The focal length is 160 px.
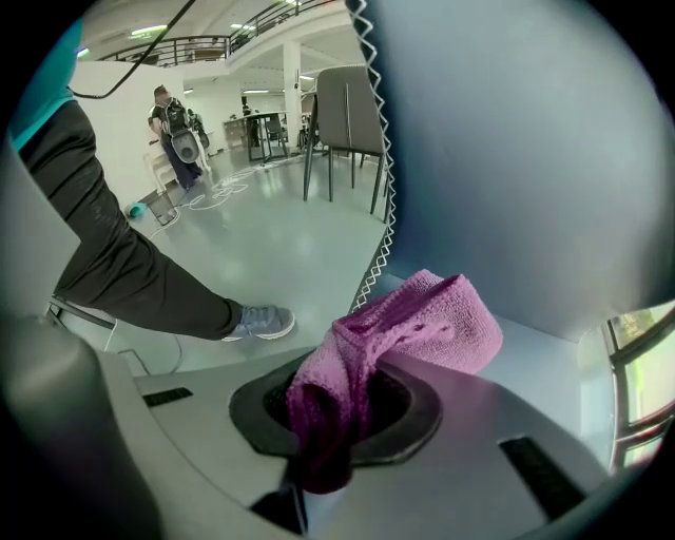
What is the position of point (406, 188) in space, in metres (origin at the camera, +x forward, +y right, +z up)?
(0.094, 0.044, 0.051)

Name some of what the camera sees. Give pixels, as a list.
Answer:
- seat (539, 364)
- cloth (422, 322)

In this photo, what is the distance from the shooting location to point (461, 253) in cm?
10.6

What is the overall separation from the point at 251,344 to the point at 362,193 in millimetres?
1313

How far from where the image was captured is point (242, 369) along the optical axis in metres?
0.425

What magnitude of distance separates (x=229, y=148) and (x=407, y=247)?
6271 mm

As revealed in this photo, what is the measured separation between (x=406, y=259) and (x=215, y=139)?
6373 millimetres

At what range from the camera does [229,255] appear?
775 mm

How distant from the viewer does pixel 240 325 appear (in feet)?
1.418

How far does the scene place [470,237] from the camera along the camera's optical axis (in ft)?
0.311

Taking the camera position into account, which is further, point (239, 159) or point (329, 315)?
point (239, 159)

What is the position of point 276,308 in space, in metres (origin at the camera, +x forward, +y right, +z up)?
(0.530, -0.222, -0.150)

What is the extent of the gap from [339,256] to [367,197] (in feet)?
2.388

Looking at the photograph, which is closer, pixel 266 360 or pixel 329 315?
pixel 266 360

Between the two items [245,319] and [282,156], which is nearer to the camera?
[245,319]

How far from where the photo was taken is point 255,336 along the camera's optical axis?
50.3 cm

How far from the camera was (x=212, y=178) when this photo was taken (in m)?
1.765

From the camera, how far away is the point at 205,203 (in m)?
1.243
